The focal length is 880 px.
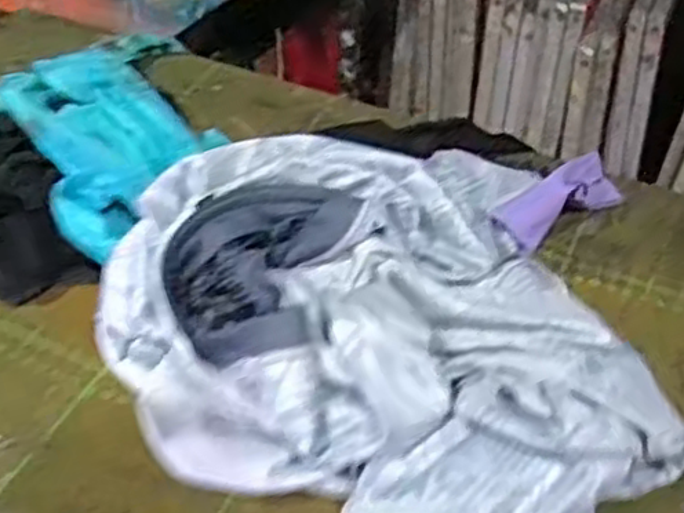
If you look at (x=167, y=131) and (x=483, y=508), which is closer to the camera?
(x=483, y=508)

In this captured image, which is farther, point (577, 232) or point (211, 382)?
point (577, 232)

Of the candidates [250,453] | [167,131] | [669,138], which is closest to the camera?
[250,453]

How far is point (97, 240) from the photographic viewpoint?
0.508 meters

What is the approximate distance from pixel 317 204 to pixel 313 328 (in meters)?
0.104

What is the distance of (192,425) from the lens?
1.423 ft

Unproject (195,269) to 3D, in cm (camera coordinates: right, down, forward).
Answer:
(-8.1, 0.8, 48.6)

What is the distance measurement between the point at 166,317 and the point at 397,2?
54.01 inches

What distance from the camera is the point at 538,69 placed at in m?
1.580

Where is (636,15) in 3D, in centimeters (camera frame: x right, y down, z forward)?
(49.2, -40.0, 155.0)

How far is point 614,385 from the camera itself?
411 millimetres

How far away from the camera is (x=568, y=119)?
160.2cm

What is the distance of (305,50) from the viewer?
1.974m

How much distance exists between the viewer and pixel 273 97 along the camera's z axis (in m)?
0.686

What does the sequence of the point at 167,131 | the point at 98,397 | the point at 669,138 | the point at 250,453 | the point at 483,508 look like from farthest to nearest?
the point at 669,138, the point at 167,131, the point at 98,397, the point at 250,453, the point at 483,508

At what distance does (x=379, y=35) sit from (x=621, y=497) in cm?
144.6

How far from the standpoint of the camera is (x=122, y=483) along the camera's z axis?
436 millimetres

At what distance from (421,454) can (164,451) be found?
0.128 metres

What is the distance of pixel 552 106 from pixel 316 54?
1.961ft

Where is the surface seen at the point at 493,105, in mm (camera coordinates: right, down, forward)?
(280, -278, 1696)

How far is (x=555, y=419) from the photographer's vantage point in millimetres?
395

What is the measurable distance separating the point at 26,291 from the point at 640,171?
4.616 feet

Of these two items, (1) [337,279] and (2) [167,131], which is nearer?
(1) [337,279]
